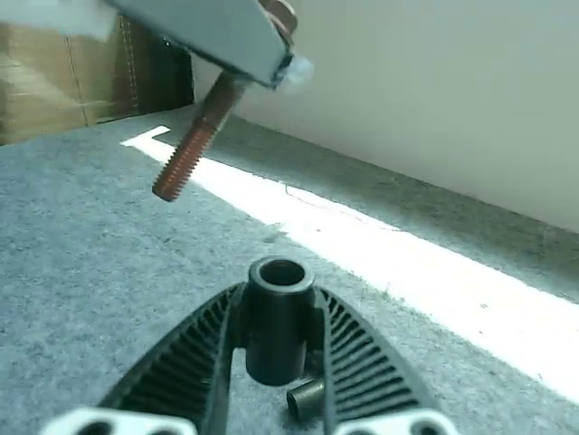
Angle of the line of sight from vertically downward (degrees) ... 59
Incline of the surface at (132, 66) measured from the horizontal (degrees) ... 88
